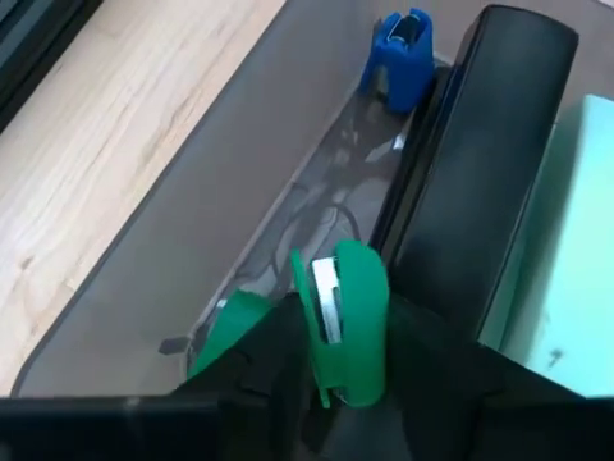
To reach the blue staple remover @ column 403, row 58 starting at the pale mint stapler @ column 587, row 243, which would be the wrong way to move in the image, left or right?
right
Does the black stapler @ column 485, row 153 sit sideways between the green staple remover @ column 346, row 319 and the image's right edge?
yes
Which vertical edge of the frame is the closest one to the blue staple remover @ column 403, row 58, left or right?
right
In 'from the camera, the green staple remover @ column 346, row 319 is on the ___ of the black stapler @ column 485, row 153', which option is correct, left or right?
left
